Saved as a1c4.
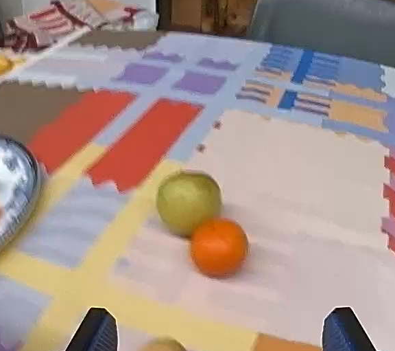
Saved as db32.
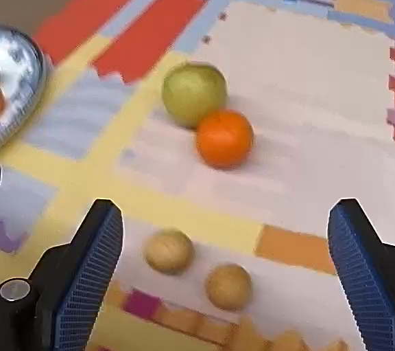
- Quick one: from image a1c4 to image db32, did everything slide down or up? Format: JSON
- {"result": "up"}
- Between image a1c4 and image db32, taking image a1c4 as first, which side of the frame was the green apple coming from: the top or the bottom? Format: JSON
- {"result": "the bottom"}
